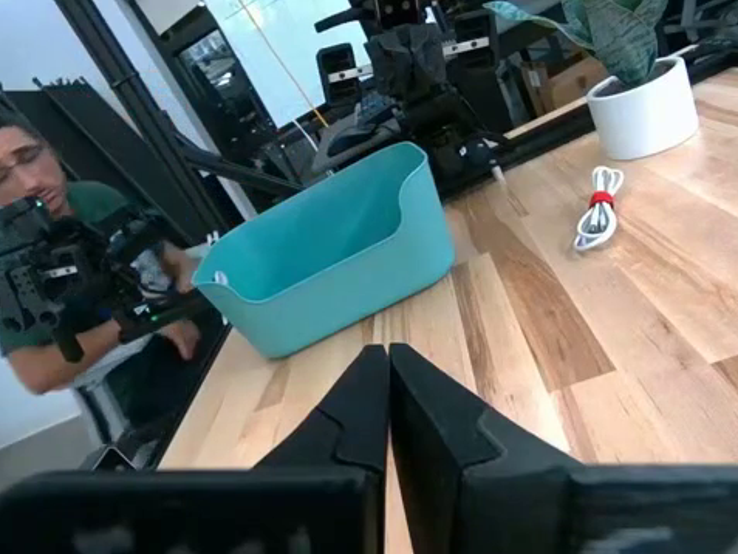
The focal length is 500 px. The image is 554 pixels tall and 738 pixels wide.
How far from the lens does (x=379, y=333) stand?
0.49 meters

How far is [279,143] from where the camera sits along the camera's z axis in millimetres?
3463

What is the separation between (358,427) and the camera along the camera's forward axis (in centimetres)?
6.7

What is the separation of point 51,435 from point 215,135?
2.22 m

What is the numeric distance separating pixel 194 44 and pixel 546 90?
2320 mm

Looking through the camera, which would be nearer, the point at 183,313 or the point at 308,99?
the point at 183,313

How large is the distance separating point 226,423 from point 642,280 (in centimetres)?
38.2

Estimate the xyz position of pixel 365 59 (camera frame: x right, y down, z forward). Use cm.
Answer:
(-0.4, -24.0, 55.1)

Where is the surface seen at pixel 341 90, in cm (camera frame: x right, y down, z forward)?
(-3.1, -20.6, 55.0)

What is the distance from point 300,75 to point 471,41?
264.3cm

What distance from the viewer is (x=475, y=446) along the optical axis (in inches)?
2.47

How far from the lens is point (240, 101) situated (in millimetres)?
3431

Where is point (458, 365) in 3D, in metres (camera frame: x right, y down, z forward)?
(0.070, 0.070, 0.396)

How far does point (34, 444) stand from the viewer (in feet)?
9.30

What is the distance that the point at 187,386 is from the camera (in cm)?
59.7

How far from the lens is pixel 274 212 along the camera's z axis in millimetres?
617

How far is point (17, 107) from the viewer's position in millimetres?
2379

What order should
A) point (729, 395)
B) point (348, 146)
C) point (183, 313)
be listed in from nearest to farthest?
1. point (729, 395)
2. point (183, 313)
3. point (348, 146)

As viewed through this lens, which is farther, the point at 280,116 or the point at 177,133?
the point at 280,116

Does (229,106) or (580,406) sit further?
(229,106)

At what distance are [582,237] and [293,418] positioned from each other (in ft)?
1.01

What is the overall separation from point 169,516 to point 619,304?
1.275ft

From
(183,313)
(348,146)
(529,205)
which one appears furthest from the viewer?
(348,146)
